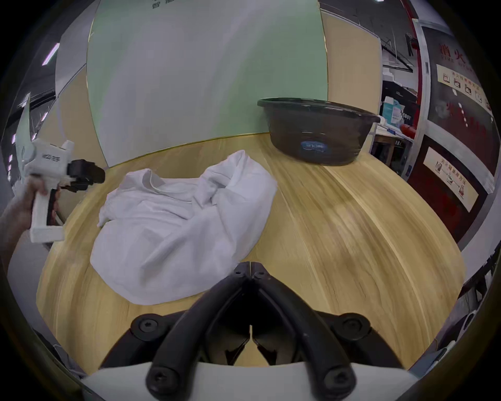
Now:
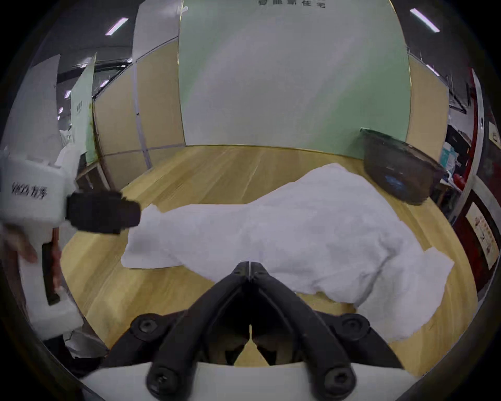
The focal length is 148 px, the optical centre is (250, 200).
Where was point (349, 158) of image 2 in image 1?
[258, 134]
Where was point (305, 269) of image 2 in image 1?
[149, 271]
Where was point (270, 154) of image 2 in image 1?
[172, 154]
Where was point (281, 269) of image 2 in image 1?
[132, 272]
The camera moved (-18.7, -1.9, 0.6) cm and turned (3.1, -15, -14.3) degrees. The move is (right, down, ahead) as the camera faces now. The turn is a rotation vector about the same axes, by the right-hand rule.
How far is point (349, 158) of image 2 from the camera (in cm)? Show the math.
In image 1: (258, 134)
Lens distortion: too large to triangulate
Depth by eye ≈ 55.0 cm
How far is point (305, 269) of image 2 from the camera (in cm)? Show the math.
In image 1: (149, 271)
Lens distortion: too large to triangulate
Depth by eye ≈ 17.8 cm
